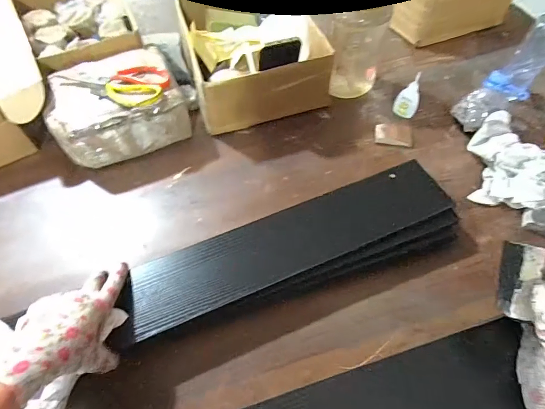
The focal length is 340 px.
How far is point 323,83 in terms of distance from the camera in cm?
63.1

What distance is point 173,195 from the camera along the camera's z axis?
0.57m

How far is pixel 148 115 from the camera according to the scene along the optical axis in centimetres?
55.9

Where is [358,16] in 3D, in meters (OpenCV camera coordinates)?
(0.148, -0.325, 0.597)

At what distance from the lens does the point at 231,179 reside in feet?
2.00

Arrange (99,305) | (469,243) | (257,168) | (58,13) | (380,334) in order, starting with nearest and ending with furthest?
(99,305) → (380,334) → (469,243) → (257,168) → (58,13)

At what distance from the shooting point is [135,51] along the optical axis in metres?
0.63

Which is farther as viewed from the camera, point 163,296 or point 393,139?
point 393,139

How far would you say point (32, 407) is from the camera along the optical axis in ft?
1.12

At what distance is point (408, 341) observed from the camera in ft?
1.50

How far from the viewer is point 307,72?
0.60 metres

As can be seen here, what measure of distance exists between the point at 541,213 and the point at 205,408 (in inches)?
21.91

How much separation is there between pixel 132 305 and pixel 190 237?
0.507 feet

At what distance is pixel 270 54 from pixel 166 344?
1.542ft

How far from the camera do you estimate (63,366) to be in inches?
12.40

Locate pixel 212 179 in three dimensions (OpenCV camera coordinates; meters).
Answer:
(-0.110, -0.046, 0.604)

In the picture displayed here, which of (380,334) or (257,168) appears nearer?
(380,334)

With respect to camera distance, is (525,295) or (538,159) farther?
(538,159)

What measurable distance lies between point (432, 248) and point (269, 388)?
0.31 meters

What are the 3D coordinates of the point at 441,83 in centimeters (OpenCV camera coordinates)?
(35.2, -25.3, 73.4)

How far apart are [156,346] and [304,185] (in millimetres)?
349

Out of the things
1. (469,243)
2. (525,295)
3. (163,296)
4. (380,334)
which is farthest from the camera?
(469,243)

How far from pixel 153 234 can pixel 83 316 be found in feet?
0.67
